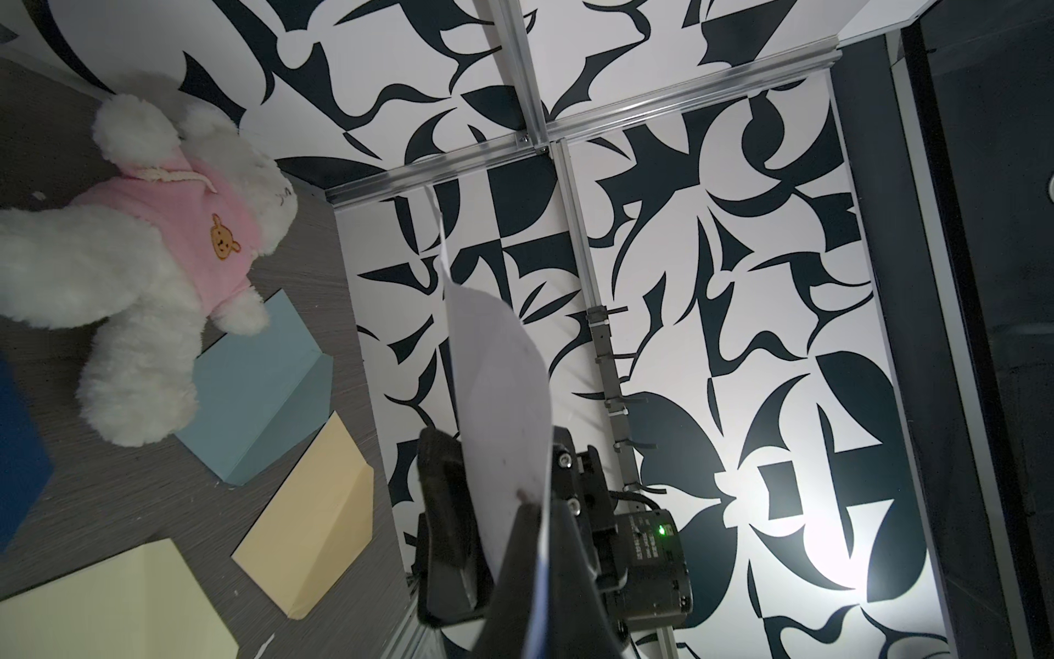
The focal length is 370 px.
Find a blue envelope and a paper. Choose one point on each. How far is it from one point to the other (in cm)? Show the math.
Blue envelope: at (265, 376), depth ≈ 47.1 cm
Paper: at (313, 529), depth ≈ 49.5 cm
Difference across the image ≈ 20.2 cm
Depth difference = 49.5 - 47.1 = 2.4 cm
Distance = √(difference across the image² + depth difference²) = √(20.2² + 2.4²) = 20.3 cm
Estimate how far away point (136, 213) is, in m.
0.287
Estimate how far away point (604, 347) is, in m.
0.669
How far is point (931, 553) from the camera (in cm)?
63.1
